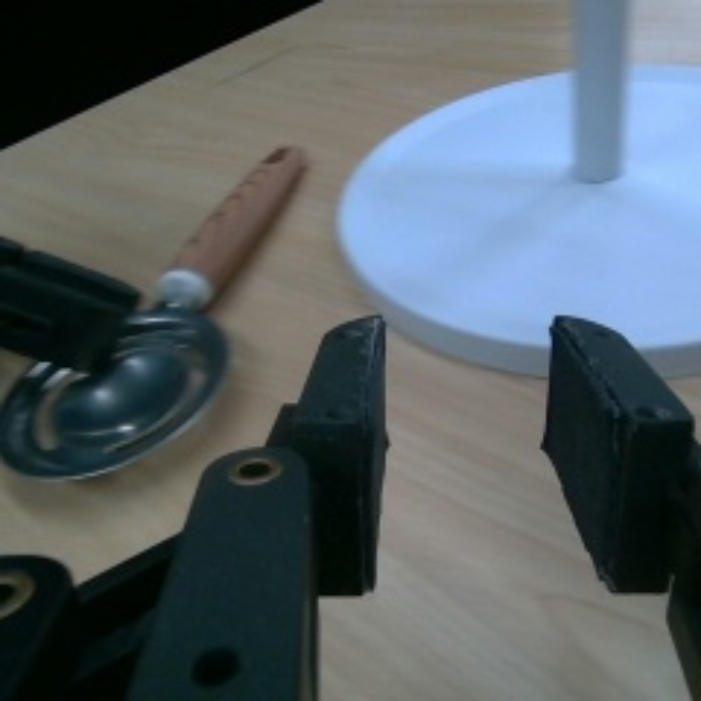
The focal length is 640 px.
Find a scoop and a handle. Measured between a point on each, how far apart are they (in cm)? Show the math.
Scoop: at (83, 422), depth ≈ 18.9 cm
Handle: at (214, 252), depth ≈ 24.2 cm
Difference across the image ≈ 6.3 cm
Depth difference = 24.2 − 18.9 = 5.3 cm
Straight-line distance = √(difference across the image² + depth difference²) = √(6.3² + 5.3²) = 8.2 cm
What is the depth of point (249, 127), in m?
0.371
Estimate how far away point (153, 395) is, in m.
0.193
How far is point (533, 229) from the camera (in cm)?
22.7
